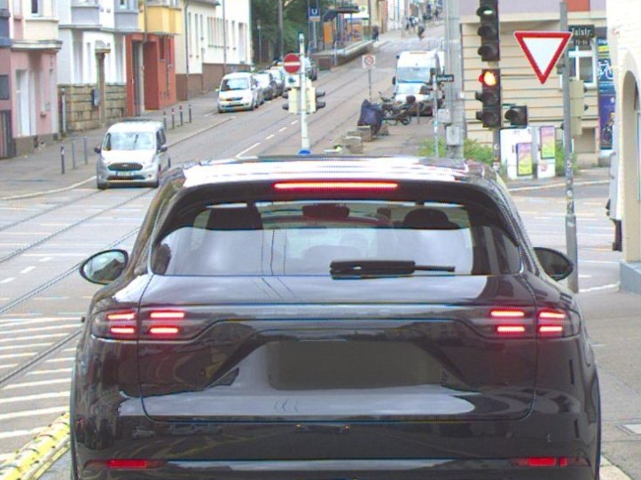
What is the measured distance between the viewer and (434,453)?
10433 mm

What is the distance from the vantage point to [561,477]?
413 inches

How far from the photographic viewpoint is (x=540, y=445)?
34.4 ft

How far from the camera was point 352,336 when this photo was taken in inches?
410

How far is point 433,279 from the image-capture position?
419 inches

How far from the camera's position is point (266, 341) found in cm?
1046

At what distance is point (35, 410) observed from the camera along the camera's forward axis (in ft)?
76.5

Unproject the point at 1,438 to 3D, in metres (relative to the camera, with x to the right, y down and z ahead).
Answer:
(-2.16, 1.34, 20.57)

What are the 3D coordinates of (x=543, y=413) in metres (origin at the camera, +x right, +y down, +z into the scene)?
(0.77, 0.60, 10.52)

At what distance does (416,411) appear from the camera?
34.6 ft

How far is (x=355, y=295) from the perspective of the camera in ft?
34.6
